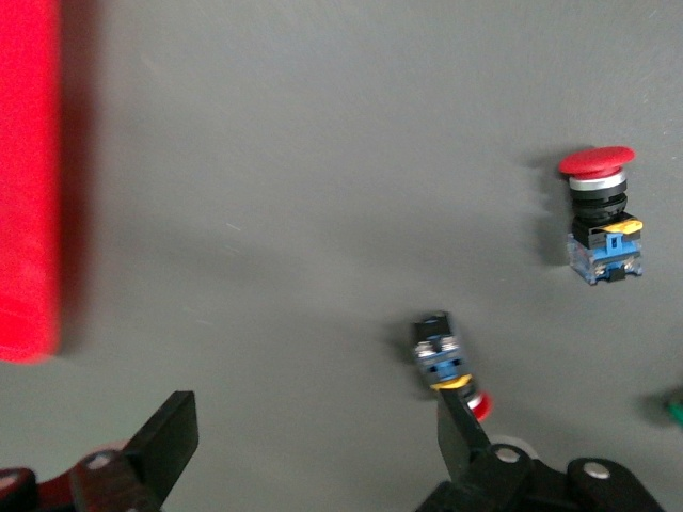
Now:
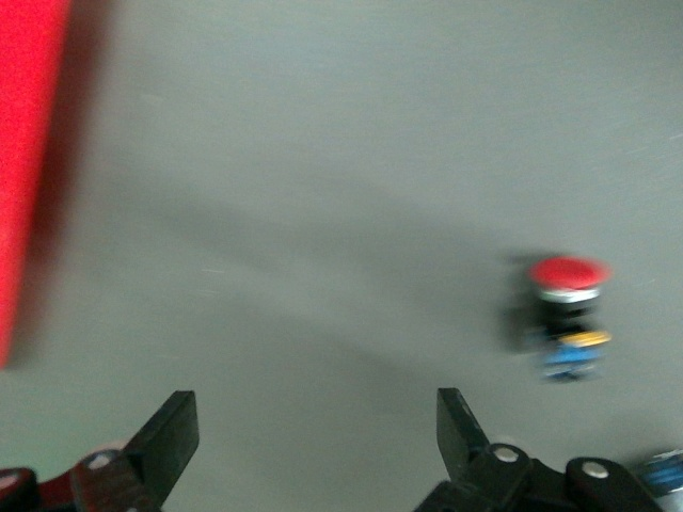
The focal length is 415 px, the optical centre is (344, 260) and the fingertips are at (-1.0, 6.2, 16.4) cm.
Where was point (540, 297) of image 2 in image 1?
[572, 193]
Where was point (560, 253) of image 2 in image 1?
[586, 143]
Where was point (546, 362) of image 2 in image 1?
[589, 260]
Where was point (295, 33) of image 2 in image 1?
out of view
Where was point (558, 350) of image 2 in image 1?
[599, 244]
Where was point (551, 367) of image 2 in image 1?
[594, 265]
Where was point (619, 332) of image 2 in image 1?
[666, 219]
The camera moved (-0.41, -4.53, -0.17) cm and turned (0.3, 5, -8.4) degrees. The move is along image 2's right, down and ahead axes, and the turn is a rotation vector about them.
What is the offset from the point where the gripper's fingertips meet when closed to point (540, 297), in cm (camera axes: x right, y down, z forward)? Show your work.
Match in image 1: (572, 193)
Lens distortion: small
Corrected for the turn = (572, 193) rotated by (-0.3, -5, 8.4) degrees = (534, 228)
Disparity in y = 228 - 297 = -69 px
Pixels from centre = 228 - 260 = -32 px
Depth = (focal length * move down - pixels from centre * move ahead) / disparity = (415 * (-4.53) - (-32) * (-0.17)) / (-69) = (-1879.95 - 5.44) / (-69) = -1885.39 / (-69) = 27.3 cm
Right of the camera = (x - centre x) * depth / focal length = (540 - 344) * 27.3 / 415 = 12.9 cm
Down from the camera = (y - centre y) * depth / focal length = (297 - 260) * 27.3 / 415 = 2.4 cm
Offset = (right, down, depth) - fingertips = (12.9, 2.4, 27.3) - (-1.0, 6.2, 16.4) = (13.9, -3.8, 10.9) cm
Would the fingertips close on that exact spot? no
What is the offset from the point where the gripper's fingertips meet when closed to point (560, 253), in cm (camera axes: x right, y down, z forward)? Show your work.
Match in image 1: (586, 143)
Lens distortion: small
Corrected for the turn = (586, 143) rotated by (-0.3, -5, 8.4) degrees = (553, 183)
Disparity in y = 183 - 253 = -70 px
Pixels from centre = 183 - 260 = -77 px
Depth = (focal length * move down - pixels from centre * move ahead) / disparity = (415 * (-4.53) - (-77) * (-0.17)) / (-70) = (-1879.95 - 13.09) / (-70) = -1893.04 / (-70) = 27.0 cm
Right of the camera: about 14.2 cm
Down from the camera: about -0.5 cm
Offset = (right, down, depth) - fingertips = (14.2, -0.5, 27.0) - (-1.0, 6.2, 16.4) = (15.2, -6.7, 10.6) cm
Would the fingertips close on that exact spot? no
